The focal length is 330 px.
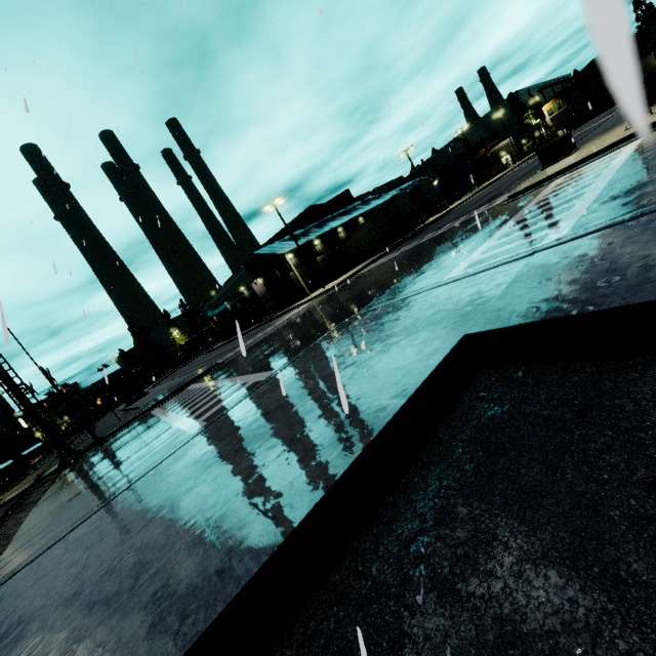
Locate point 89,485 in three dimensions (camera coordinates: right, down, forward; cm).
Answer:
(-707, 467, 973)

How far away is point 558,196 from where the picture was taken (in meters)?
10.2

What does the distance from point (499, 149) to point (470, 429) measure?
79.8 m

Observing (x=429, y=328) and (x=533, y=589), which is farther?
(x=429, y=328)

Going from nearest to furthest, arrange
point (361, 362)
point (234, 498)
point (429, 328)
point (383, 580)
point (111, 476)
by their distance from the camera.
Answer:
1. point (383, 580)
2. point (234, 498)
3. point (429, 328)
4. point (361, 362)
5. point (111, 476)

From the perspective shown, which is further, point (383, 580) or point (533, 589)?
point (383, 580)

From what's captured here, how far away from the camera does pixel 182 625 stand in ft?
7.18

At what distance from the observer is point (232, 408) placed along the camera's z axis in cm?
723

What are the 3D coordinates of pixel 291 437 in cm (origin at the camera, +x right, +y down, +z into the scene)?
(-45, 134, 402)

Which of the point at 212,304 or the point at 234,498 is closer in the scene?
the point at 234,498

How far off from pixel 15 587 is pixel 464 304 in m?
7.54

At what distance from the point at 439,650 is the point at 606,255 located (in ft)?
13.6

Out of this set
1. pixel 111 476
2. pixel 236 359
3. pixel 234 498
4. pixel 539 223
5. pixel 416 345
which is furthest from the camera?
pixel 236 359

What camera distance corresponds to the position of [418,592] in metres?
2.03

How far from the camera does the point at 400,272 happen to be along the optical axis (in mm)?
14680

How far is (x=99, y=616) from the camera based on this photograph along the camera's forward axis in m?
2.81

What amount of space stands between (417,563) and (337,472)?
2.85 feet

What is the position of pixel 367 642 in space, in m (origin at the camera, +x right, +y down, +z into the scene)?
(0.23, 1.85, 1.93)

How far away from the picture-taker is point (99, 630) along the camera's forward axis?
2.63 metres

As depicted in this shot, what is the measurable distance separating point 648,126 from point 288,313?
28.2 meters

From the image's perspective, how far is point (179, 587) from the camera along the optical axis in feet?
8.43

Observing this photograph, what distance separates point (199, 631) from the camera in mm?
2062

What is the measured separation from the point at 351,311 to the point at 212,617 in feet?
34.9
